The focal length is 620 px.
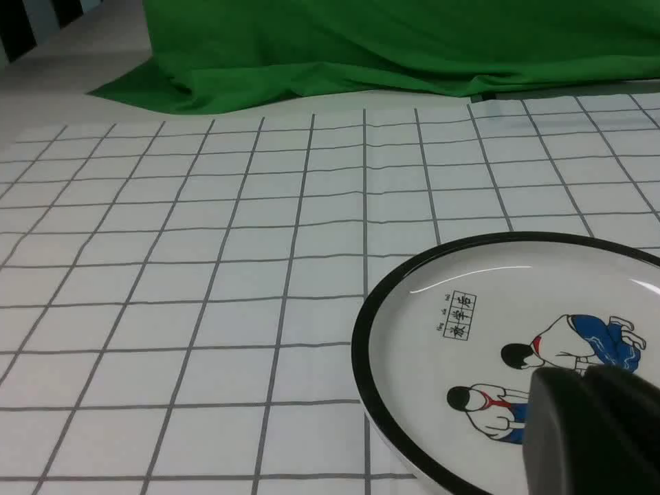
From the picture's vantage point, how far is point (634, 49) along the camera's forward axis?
0.588 metres

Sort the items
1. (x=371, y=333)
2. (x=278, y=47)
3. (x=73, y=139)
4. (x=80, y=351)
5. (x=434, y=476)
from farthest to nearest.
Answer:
(x=278, y=47) → (x=73, y=139) → (x=80, y=351) → (x=371, y=333) → (x=434, y=476)

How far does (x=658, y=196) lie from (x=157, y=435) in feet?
1.167

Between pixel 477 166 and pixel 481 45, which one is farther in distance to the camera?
pixel 481 45

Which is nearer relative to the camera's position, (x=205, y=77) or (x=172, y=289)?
(x=172, y=289)

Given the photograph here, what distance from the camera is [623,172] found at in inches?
17.87

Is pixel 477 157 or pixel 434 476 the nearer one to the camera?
pixel 434 476

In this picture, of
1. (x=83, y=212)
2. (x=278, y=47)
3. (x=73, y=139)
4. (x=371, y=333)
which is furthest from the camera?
(x=278, y=47)

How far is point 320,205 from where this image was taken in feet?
1.468

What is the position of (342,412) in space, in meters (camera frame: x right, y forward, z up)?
(0.006, 0.289, -0.077)

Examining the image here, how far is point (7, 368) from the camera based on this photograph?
33.3 cm

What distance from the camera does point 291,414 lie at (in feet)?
0.955

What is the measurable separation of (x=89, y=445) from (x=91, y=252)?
0.166 meters

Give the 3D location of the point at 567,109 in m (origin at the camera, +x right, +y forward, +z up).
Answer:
(0.209, 0.547, 0.121)

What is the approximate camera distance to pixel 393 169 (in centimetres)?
48.3

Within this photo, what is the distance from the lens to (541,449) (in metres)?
0.107

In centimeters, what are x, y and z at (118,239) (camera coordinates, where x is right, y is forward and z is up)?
(-14.5, 42.9, 0.5)

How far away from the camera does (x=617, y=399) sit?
100 mm

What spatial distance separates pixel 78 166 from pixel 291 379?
32.3 centimetres

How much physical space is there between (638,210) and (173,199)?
32.7cm

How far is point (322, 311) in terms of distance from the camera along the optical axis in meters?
0.351

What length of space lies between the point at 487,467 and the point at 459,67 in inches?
17.37

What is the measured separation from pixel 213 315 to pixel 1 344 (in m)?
0.118
